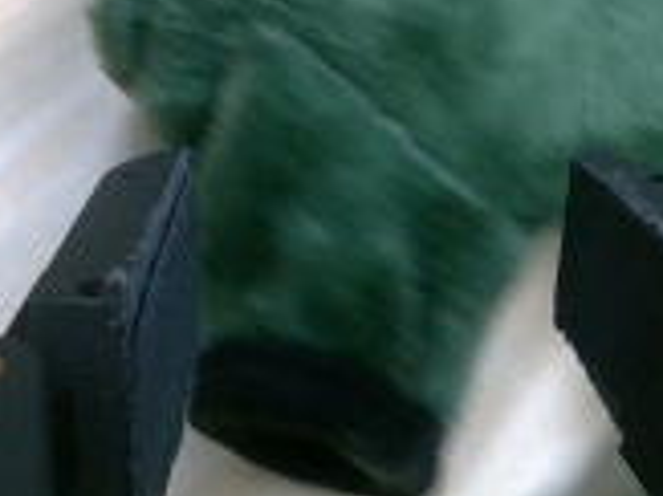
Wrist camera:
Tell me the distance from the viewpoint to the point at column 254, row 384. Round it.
around 5 in

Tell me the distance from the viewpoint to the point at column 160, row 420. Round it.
around 3 in

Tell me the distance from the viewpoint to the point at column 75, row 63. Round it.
around 7 in

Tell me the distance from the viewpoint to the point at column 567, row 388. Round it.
around 7 in

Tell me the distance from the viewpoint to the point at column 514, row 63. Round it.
around 6 in

